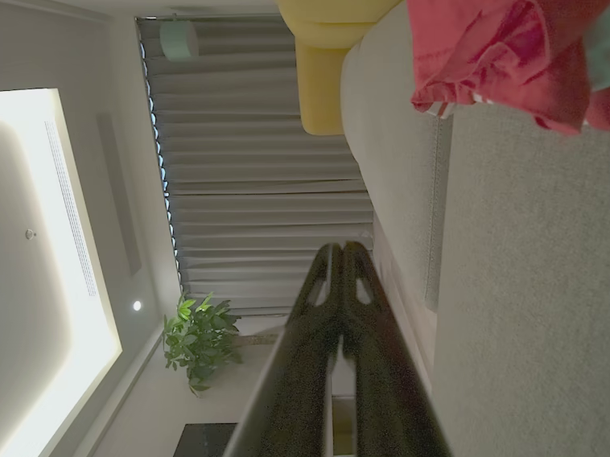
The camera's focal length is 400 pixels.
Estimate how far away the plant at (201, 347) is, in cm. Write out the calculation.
Actual span: about 72.9 cm
Opposite edges: (199, 304), (204, 389)
Apparent span = sqrt((204 - 199)^2 + (389 - 304)^2) = 85 px
Distance from the camera = focal length * actual span / apparent span = 400 * 72.9 / 85 = 343.1 cm
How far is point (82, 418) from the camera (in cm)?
286.2
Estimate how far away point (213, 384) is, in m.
3.38
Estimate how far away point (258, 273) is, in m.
4.16
